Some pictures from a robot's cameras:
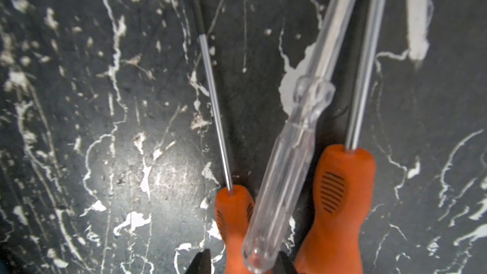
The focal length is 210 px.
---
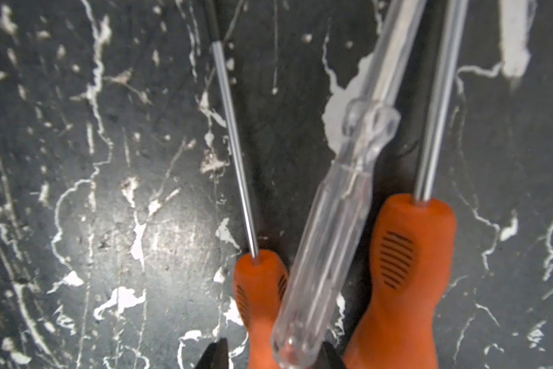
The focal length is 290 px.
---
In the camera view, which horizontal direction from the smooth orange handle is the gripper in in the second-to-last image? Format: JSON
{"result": "left"}
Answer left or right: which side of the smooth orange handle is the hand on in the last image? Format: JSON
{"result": "left"}
